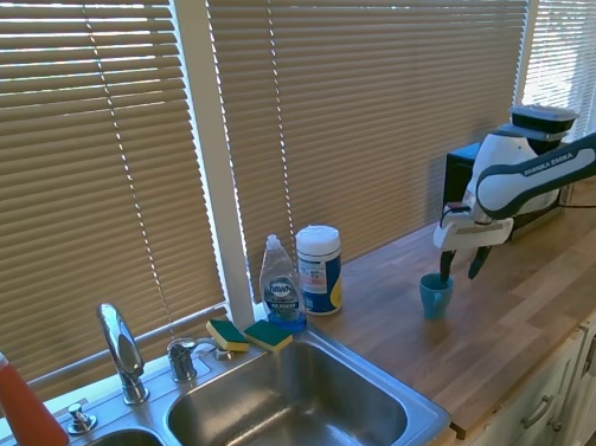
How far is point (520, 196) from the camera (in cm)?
82.1
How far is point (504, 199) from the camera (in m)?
0.837
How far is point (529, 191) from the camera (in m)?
0.808
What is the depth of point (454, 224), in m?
0.987
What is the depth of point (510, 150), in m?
0.916
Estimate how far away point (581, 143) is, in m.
0.742
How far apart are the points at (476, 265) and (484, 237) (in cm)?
8.8
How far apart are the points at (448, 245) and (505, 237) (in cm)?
16.6
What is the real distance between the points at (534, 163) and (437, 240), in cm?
27.4
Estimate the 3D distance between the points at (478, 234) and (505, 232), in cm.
8.3
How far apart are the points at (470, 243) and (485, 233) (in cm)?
3.9
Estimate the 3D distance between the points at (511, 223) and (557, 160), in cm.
30.5
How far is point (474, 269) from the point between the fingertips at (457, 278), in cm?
4.6
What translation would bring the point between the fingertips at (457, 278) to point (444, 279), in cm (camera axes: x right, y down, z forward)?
-3.7, 0.3, -3.5
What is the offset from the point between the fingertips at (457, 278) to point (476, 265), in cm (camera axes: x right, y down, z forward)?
4.3, -3.0, -0.4
